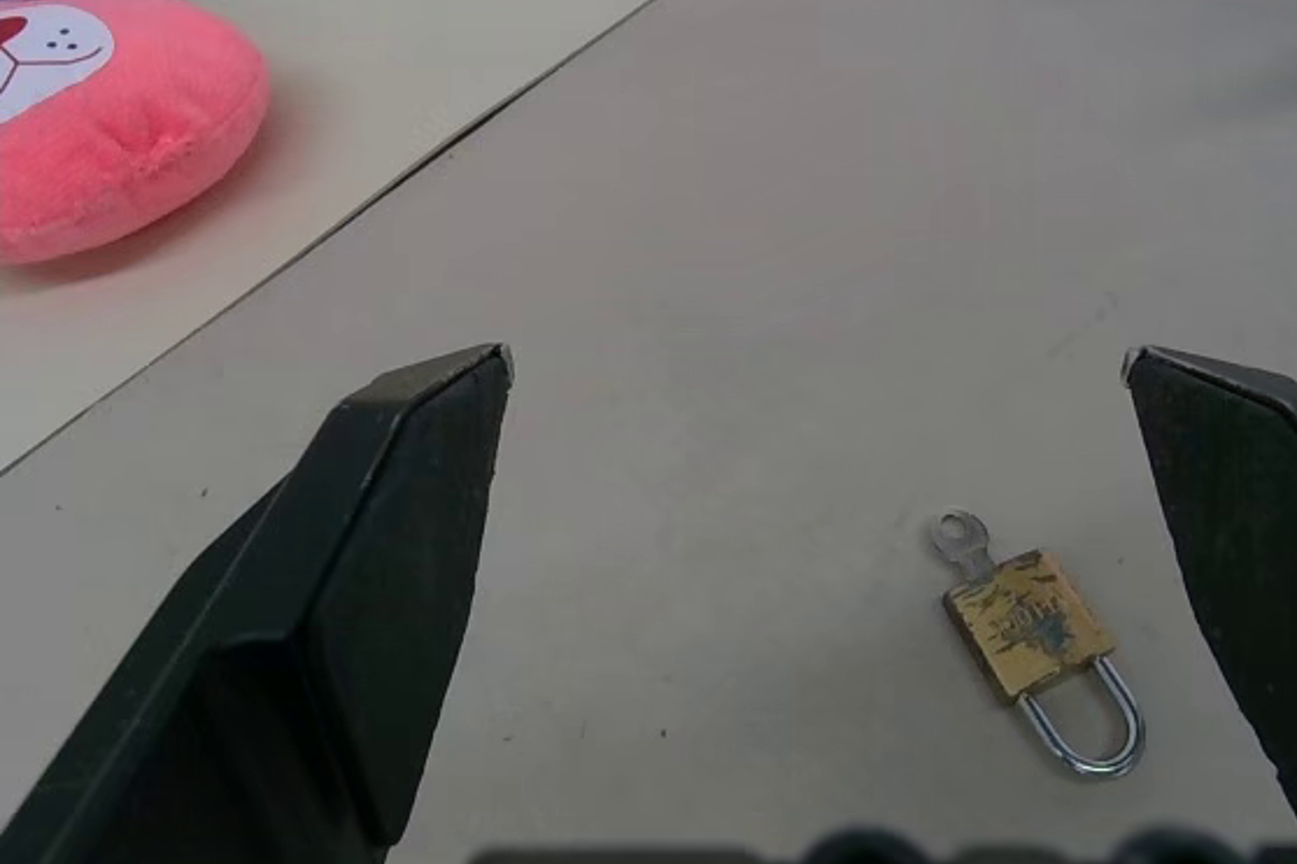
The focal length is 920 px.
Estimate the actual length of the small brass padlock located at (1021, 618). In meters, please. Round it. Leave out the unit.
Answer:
0.06
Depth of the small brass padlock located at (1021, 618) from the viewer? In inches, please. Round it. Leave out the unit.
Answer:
7
